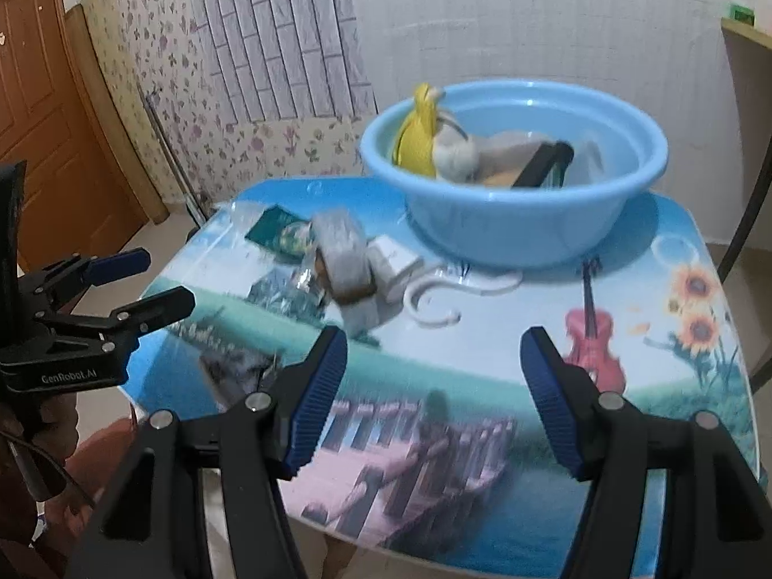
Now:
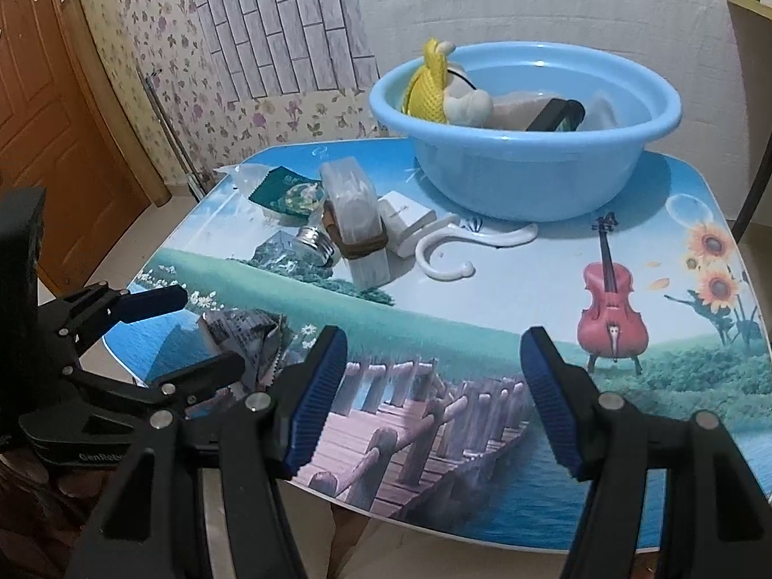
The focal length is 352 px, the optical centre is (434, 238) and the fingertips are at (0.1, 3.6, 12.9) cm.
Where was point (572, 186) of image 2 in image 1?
[558, 234]
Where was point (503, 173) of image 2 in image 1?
[490, 223]
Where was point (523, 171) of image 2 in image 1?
[508, 223]
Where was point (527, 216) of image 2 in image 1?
[513, 262]
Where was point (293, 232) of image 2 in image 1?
[287, 272]
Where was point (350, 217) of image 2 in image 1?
[340, 269]
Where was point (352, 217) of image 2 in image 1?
[342, 269]
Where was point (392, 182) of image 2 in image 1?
[383, 224]
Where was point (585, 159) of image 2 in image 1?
[571, 211]
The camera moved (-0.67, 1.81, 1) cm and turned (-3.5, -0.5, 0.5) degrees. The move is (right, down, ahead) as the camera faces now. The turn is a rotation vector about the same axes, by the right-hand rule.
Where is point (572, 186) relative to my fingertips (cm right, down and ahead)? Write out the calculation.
Match in image 1: (558, 234)
Lens distortion: too large to triangulate
Estimated depth ≈ 21.7 cm
Right of the camera ≈ 9.0 cm
Down from the camera ≈ -3.4 cm
From the fingertips = (right, down, depth) − fingertips = (9.0, -3.4, 21.7) − (0.1, 3.6, 12.9) = (8.9, -7.0, 8.8) cm
Between the fingers? no
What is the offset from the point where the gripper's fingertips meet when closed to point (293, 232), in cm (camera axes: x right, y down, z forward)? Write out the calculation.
Match in image 1: (287, 272)
Lens distortion: too large to triangulate
Estimated depth ≈ 30.1 cm
Right of the camera ≈ -12.8 cm
Down from the camera ≈ -0.5 cm
From the fingertips = (right, down, depth) − fingertips = (-12.8, -0.5, 30.1) − (0.1, 3.6, 12.9) = (-12.9, -4.1, 17.2) cm
Between the fingers? no
